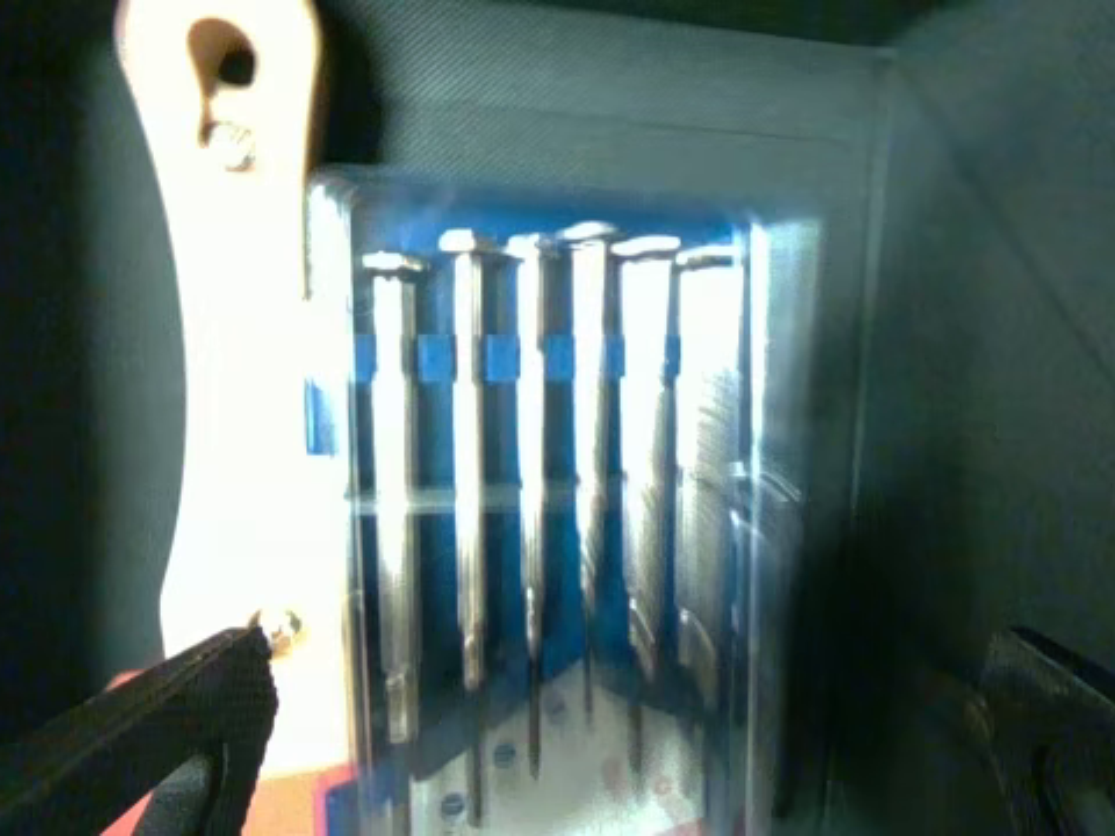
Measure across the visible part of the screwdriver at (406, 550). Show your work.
Physical span ~ 8.1 cm
Edge pixels: (394, 253), (414, 743)
Span in the image = sqrt((414 - 394)**2 + (743 - 253)**2) = 490 px
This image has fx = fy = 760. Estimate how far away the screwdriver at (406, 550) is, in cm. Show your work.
Depth = focal length * physical span / span in the image = 760 * 8.1 / 490 = 12.6 cm
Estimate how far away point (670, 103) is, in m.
0.135
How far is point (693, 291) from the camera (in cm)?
13.2
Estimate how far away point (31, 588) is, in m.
0.127
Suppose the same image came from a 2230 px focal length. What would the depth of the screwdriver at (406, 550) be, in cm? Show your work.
Depth = focal length * physical span / span in the image = 2230 * 8.1 / 490 = 36.9 cm
